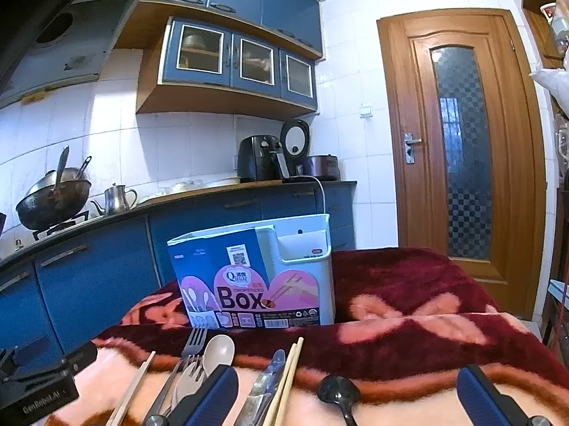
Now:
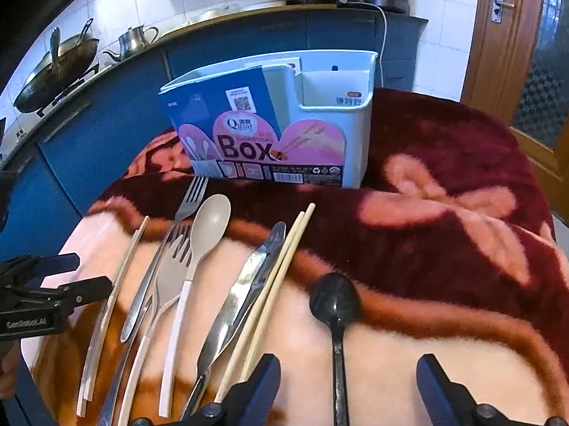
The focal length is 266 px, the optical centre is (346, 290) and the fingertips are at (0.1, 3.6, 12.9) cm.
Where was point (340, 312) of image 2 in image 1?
[344, 398]
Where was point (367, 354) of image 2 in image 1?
[375, 421]
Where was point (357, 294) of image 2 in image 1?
[354, 385]
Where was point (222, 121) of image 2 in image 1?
[222, 274]
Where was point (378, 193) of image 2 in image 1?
[350, 323]
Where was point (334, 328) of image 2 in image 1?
[343, 407]
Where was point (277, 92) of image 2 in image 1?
[265, 249]
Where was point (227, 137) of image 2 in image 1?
[225, 289]
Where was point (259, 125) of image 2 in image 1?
[252, 277]
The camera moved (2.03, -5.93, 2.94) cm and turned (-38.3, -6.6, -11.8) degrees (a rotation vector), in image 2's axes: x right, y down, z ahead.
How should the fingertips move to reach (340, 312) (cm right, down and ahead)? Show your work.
Match in image 1: (344, 398)
Lens distortion: small
Corrected for the turn = (344, 398) rotated by (38.3, 6.6, 11.8) degrees = (372, 214)
Shift in y = 214 − 312 = -98 px
Pixels from centre = 214 − 290 = -76 px
Depth = (focal length × move down − pixels from centre × move ahead) / shift = (266 × (-5.93) − (-76) × 2.94) / (-98) = (-1577.38 − (-223.44)) / (-98) = -1353.94 / (-98) = 13.8 cm
Right of the camera = (x − centre x) × depth / focal length = (340 − 346) × 13.8 / 266 = -0.3 cm
Down from the camera = (y − centre y) × depth / focal length = (312 − 290) × 13.8 / 266 = 1.1 cm
From the fingertips = (right, down, depth) − fingertips = (-0.3, 1.1, 13.8) − (0.1, 3.6, 12.9) = (-0.4, -2.5, 0.9) cm
If I closed now, would that point be between the fingertips? no
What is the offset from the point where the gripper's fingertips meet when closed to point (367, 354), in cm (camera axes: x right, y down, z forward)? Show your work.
Match in image 1: (375, 421)
Lens distortion: too large to triangulate
Depth ≈ 14.1 cm
Right of the camera = (x − centre x) × depth / focal length = (367 − 346) × 14.1 / 266 = 1.1 cm
Down from the camera = (y − centre y) × depth / focal length = (354 − 290) × 14.1 / 266 = 3.4 cm
From the fingertips = (right, down, depth) − fingertips = (1.1, 3.4, 14.1) − (0.1, 3.6, 12.9) = (1.0, -0.2, 1.2) cm
If I closed now, would that point be between the fingertips? maybe
